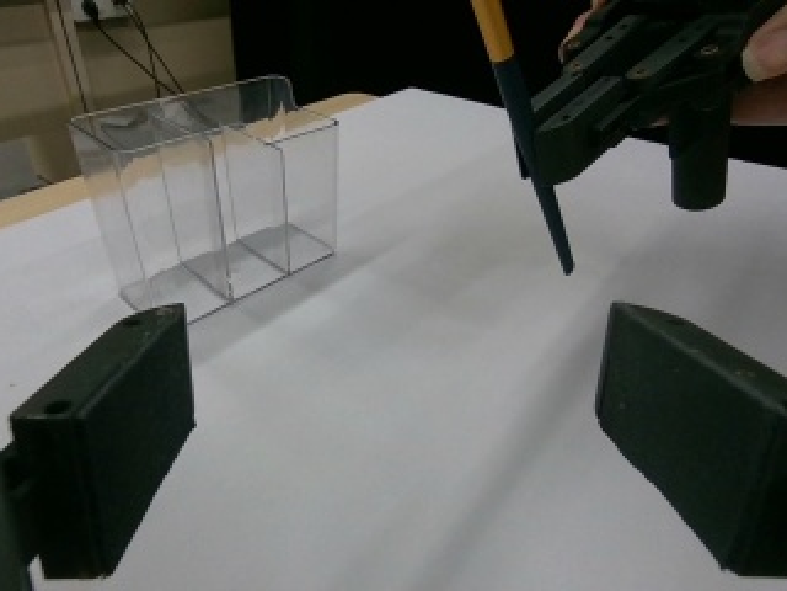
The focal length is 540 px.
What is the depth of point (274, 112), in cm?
32.7
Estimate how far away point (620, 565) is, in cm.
18.8
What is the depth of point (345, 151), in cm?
50.7
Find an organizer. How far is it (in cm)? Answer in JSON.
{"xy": [207, 163], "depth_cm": 25.1}
